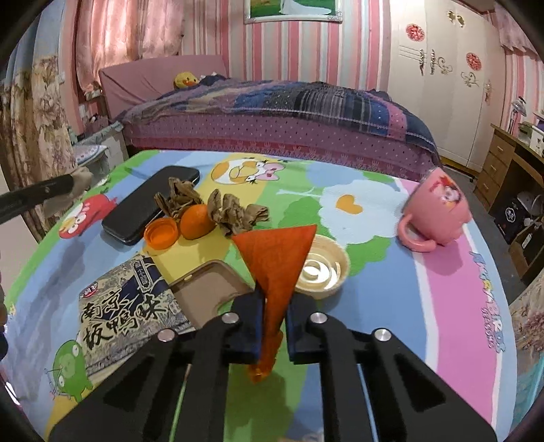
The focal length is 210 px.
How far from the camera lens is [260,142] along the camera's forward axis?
0.994m

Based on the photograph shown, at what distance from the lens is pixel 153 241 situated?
203mm

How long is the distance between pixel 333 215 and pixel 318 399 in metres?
0.189

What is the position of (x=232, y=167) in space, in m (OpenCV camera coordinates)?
(-0.062, -0.085, 0.310)

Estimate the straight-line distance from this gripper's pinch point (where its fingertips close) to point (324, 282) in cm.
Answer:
5.0

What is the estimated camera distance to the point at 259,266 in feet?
0.345

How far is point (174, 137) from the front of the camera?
113.3 cm

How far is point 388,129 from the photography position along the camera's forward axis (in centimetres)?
73.3

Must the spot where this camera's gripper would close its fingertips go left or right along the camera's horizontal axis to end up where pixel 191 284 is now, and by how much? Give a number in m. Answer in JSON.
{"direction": "left", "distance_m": 0.071}

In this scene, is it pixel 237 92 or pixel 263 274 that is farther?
pixel 237 92

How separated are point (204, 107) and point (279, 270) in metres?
1.159

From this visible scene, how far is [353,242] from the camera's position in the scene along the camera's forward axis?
8.04 inches

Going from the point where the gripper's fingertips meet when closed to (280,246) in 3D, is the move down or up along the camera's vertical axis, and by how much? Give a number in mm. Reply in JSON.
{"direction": "up", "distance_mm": 25}

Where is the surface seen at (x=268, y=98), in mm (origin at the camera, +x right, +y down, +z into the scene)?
(-23, -622, 910)

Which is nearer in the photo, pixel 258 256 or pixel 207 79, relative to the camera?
pixel 258 256

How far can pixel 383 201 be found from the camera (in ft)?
0.833

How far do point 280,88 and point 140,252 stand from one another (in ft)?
3.954

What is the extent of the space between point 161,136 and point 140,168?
3.465 ft

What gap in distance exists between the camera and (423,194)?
17.7 cm

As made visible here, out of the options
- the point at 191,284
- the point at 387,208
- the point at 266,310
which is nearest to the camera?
the point at 266,310

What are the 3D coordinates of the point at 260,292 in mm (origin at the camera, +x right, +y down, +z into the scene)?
(-6, 35, 101)

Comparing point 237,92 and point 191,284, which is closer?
point 191,284

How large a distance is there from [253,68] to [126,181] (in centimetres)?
294.8

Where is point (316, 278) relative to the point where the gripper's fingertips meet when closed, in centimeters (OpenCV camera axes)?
(3.4, 0.8, 3.3)

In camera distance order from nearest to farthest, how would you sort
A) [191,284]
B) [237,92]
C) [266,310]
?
[266,310] → [191,284] → [237,92]

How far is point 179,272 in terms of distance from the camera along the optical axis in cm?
17.8

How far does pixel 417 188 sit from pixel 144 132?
5.195 ft
